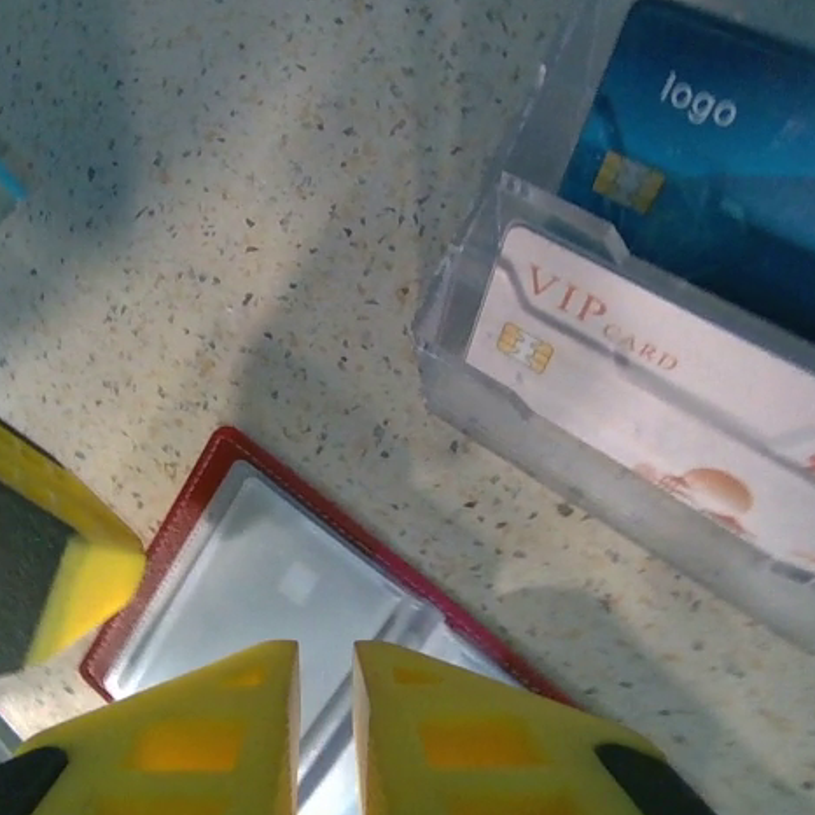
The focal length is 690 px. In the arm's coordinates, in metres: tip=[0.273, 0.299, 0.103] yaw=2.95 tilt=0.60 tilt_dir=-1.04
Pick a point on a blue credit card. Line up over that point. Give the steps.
Blue credit card: pixel (733, 153)
Where the gripper would land: (471, 545)
Error right in the image: about 0.052 m
Error up in the image: about 0.076 m
Image right, in the arm's axes = (cos(yaw), sin(yaw)) = (cos(2.95), sin(2.95)) = (-0.982, 0.190)
Image up, in the arm's axes = (-sin(yaw), cos(yaw)) = (-0.190, -0.982)
Move = error right * image right + error up * image up = 0.052 * (-0.982, 0.190) + 0.076 * (-0.190, -0.982) = (-0.066, -0.065) m
Goal = tip + move = (0.273, 0.299) + (-0.066, -0.065) = (0.207, 0.234) m
Length of the move = sqrt((-0.066)^2 + (-0.065)^2) = 0.093 m
Already lined up (within 0.02 m)? 0.093 >= 0.02, so no
